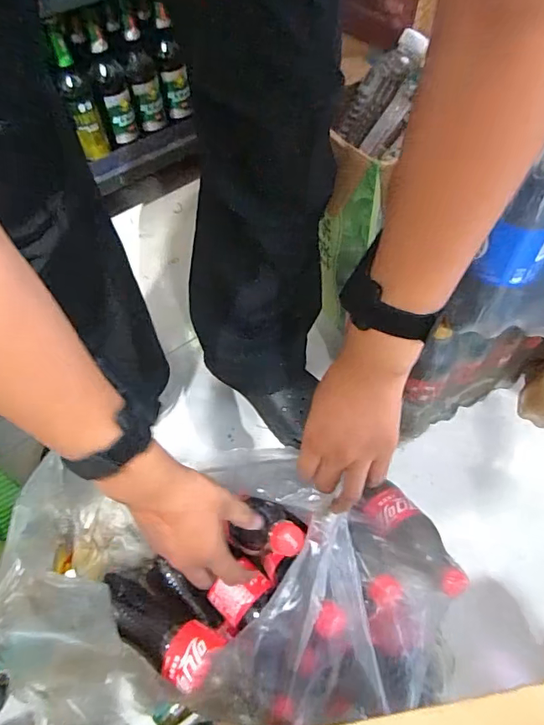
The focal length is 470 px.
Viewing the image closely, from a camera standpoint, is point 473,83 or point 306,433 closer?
point 473,83

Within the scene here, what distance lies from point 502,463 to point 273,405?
35.4cm

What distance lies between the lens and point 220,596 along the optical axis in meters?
0.492

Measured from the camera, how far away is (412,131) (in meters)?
0.278

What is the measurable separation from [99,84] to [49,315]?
2.707 ft

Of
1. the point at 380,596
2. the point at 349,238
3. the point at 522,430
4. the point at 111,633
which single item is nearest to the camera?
the point at 111,633

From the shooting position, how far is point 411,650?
448mm

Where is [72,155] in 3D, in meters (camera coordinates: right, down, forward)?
(-0.199, -0.204, 0.465)

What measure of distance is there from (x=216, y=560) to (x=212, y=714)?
164 millimetres

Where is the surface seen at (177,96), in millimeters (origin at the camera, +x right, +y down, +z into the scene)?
(-201, -553, 1000)

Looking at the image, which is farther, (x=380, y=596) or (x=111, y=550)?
(x=111, y=550)

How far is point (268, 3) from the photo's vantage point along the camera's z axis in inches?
14.79

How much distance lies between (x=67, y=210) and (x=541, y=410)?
0.671 meters

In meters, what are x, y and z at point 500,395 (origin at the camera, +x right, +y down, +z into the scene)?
(0.368, 0.056, 0.779)

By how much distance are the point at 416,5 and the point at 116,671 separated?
85.8cm

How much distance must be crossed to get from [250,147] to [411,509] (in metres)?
0.427

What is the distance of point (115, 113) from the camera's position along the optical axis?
37.10 inches

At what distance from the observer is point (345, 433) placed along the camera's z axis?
14.85 inches

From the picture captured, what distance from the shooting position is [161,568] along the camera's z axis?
0.552 m

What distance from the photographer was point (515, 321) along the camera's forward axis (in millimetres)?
508

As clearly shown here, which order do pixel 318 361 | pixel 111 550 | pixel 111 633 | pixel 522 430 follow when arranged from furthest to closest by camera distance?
pixel 318 361
pixel 522 430
pixel 111 550
pixel 111 633

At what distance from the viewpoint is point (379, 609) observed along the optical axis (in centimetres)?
45.5

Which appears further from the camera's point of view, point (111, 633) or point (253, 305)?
point (253, 305)
